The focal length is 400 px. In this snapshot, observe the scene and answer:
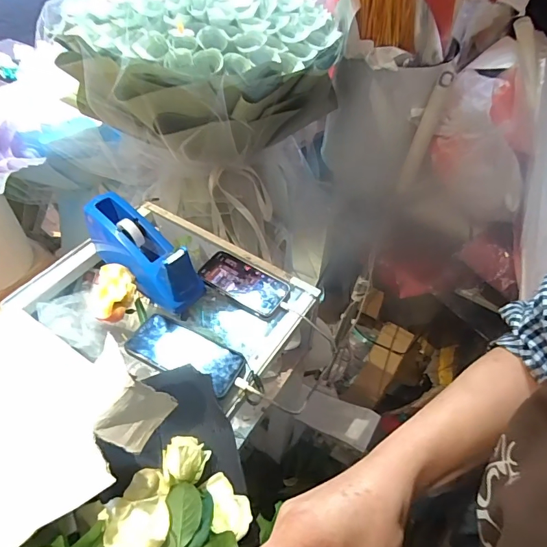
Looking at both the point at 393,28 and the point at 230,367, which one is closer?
the point at 230,367

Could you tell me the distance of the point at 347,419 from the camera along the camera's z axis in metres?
1.005

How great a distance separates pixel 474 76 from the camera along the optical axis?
810 millimetres

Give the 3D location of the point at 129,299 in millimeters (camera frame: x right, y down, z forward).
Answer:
(-208, 38, 576)

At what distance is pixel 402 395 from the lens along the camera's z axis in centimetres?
128.3

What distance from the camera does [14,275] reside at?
1017mm

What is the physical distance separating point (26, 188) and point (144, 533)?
918 mm

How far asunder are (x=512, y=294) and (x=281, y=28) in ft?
2.068

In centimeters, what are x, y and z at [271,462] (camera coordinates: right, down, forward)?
(-0.5, 55.2, 116.4)

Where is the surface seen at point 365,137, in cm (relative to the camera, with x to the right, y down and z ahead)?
(18.4, -27.2, 79.8)

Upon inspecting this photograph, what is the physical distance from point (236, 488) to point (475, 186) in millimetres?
667

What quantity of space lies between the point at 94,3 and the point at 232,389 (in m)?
0.721

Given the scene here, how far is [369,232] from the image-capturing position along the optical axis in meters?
0.996

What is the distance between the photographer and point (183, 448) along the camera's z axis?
0.434m

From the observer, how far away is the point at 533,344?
298 mm

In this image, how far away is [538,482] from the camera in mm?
209

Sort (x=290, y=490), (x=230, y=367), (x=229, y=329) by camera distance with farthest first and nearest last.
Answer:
(x=290, y=490), (x=229, y=329), (x=230, y=367)

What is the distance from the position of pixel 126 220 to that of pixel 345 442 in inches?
27.97

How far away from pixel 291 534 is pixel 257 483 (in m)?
0.963

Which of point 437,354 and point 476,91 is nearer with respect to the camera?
point 476,91

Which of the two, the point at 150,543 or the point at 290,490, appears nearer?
the point at 150,543

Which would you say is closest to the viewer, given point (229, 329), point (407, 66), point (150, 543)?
point (150, 543)

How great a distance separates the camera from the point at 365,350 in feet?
3.862
